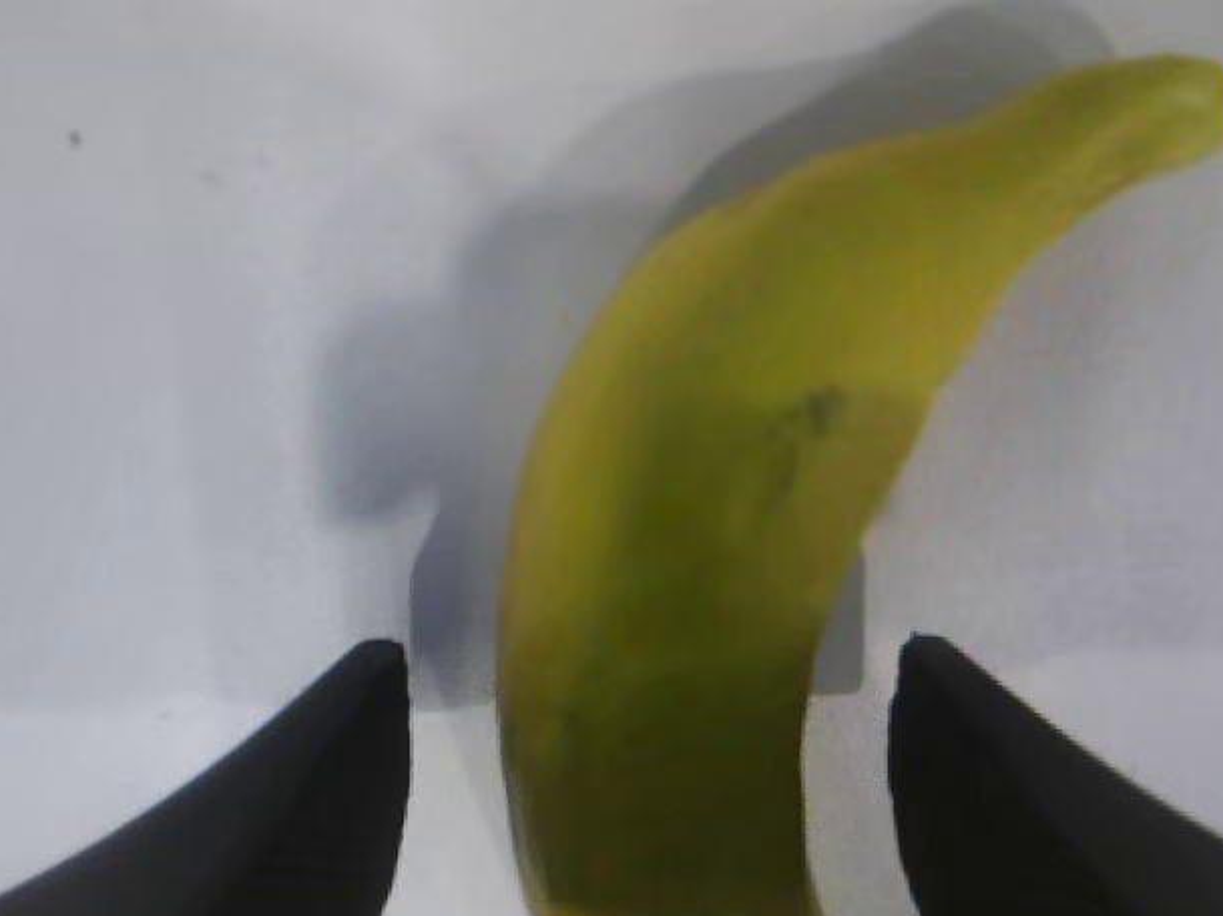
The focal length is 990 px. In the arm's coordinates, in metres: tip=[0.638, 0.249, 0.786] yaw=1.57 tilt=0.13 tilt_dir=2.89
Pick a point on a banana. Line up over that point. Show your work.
Banana: pixel (693, 601)
Where the gripper would land: (651, 711)
Offset right in the picture ≈ 0.002 m
Offset up in the picture ≈ 0.025 m
Picture right, in the arm's axes = (cos(yaw), sin(yaw)) = (cos(1.57), sin(1.57)) = (0.001, 1.000)
Picture up, in the arm's axes = (-sin(yaw), cos(yaw)) = (-1.000, 0.001)
Move = offset right × picture right + offset up × picture up = 0.002 × (0.001, 1.000) + 0.025 × (-1.000, 0.001) = (-0.025, 0.002) m
Target = tip + move = (0.638, 0.249) + (-0.025, 0.002) = (0.613, 0.251) m
Length of the move = √((-0.025)² + 0.002²) = 0.025 m
Lined up to begin with (within 0.02 m)? 0.025 ≥ 0.02, so no
